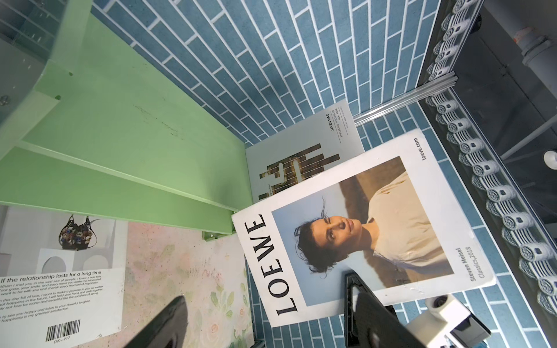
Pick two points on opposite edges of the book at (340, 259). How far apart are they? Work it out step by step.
Physical size: about 26.9 cm
Opposite edges: (260, 297), (458, 204)
Size in the image = sqrt((458 - 260)^2 + (297 - 204)^2) = 219 px
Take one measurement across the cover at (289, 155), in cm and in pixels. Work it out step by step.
Physical size: about 26.3 cm
Opposite edges: (249, 175), (354, 125)
Size in the image = sqrt((354 - 249)^2 + (175 - 125)^2) = 116 px
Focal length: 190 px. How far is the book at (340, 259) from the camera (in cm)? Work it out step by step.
Depth = focal length * physical size / size in the image = 190 * 26.9 / 219 = 23.3 cm
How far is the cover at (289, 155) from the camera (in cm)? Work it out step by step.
Depth = focal length * physical size / size in the image = 190 * 26.3 / 116 = 43.1 cm
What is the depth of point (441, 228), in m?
0.218
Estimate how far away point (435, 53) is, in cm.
61.4
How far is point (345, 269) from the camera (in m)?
0.248
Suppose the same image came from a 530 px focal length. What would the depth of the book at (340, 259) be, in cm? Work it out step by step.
Depth = focal length * physical size / size in the image = 530 * 26.9 / 219 = 65.1 cm
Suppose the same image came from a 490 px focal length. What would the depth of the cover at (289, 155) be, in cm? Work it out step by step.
Depth = focal length * physical size / size in the image = 490 * 26.3 / 116 = 111.1 cm
